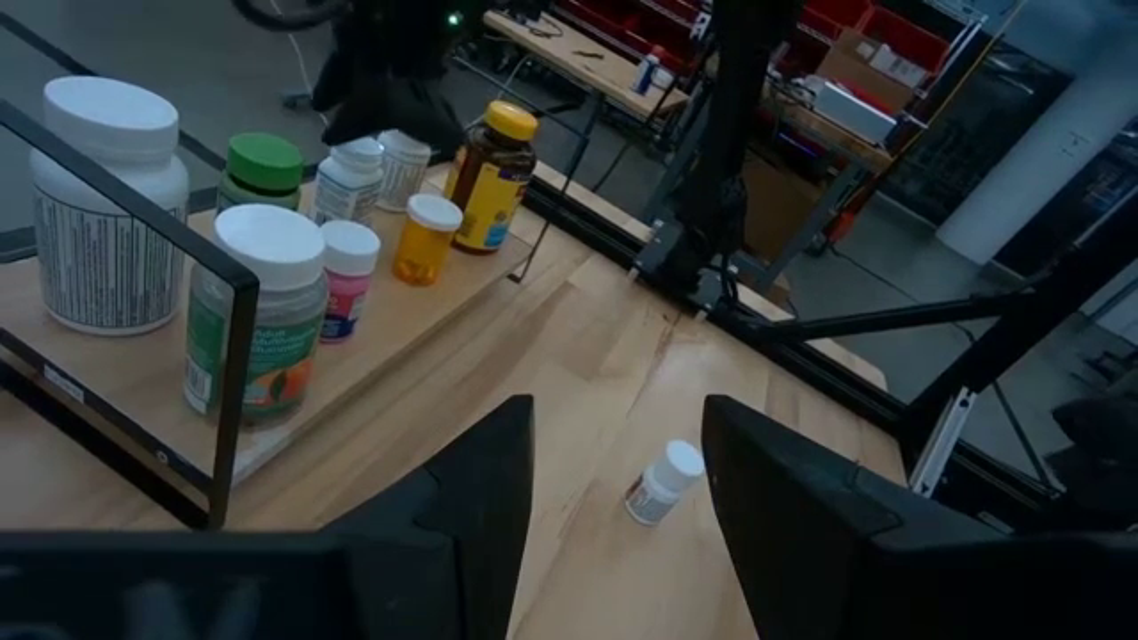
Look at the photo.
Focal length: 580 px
[request] distance camera the small white bottle at (653,495)
[reply] approximately 44.5 centimetres
[request] Before the grasp: does the small white bottle at (653,495) fit within a 5.6 centimetres grip aperture? Yes or no?
[reply] yes
[request] Tell me which of the yellow cap at (511,121) and the pink bottle at (349,239) sits nearer to the lens.
[reply] the pink bottle
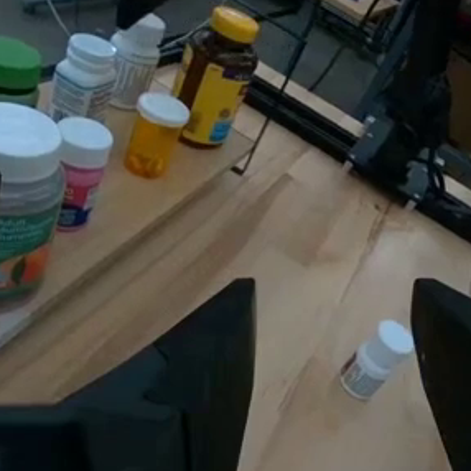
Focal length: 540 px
[request] distance camera the yellow cap at (231,22)
[reply] approximately 49.5 centimetres
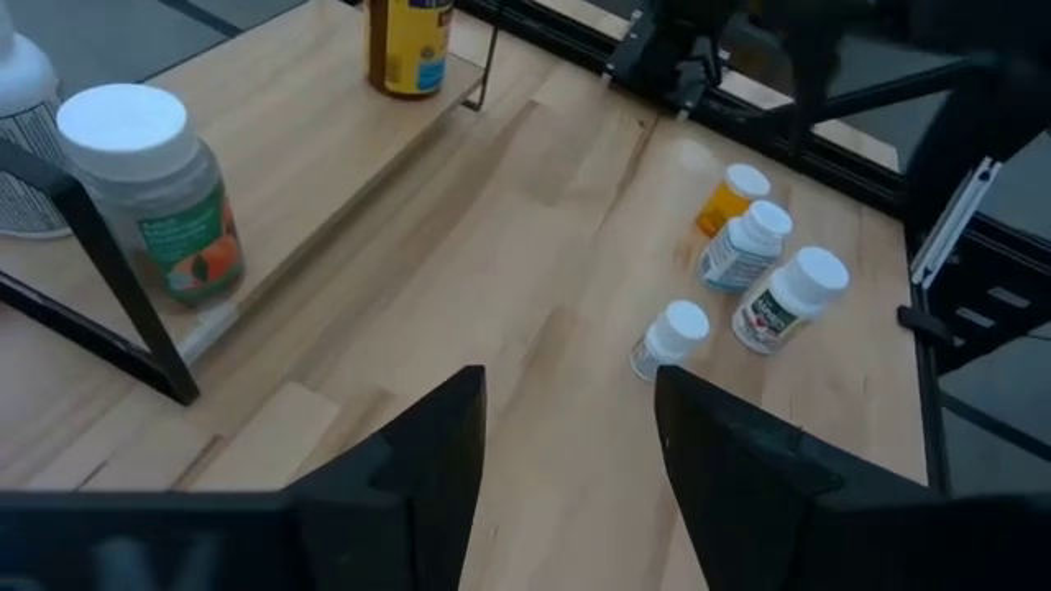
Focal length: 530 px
[request] distance camera the small white bottle at (746,247)
[reply] approximately 46.7 centimetres
